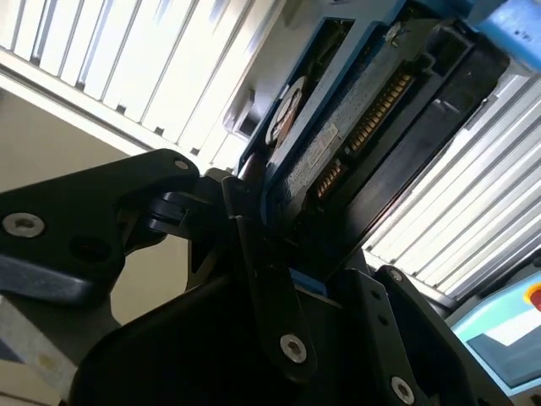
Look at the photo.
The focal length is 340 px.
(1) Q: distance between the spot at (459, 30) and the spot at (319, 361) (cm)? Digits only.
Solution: 9
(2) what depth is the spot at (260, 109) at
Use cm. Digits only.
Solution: 31
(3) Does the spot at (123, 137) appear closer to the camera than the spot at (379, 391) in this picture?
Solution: No.
